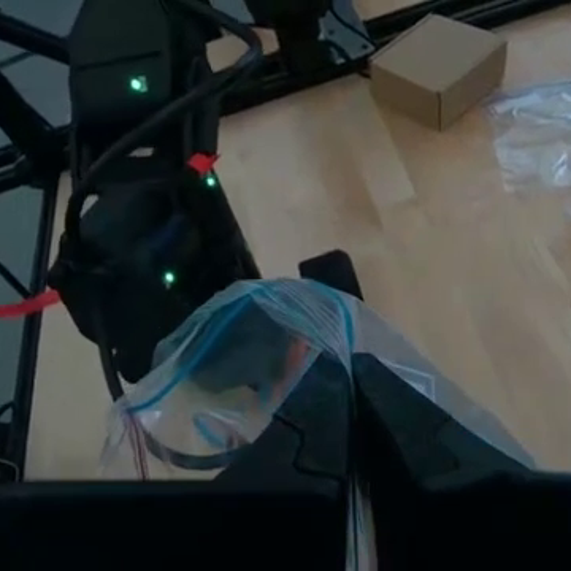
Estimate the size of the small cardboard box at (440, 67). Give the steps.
Real size ≈ 12.4 cm
Edges: (390, 106), (486, 32)
Apparent size = √((486 − 390)² + (106 − 32)²) = 121 px
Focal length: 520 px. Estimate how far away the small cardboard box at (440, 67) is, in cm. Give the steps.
Depth = focal length × real size / apparent size = 520 × 12.4 / 121 = 53.3 cm
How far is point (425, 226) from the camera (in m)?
0.495
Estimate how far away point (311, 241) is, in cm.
51.9
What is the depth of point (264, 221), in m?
0.550
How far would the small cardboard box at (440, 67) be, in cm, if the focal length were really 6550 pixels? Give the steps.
Depth = focal length × real size / apparent size = 6550 × 12.4 / 121 = 671.2 cm
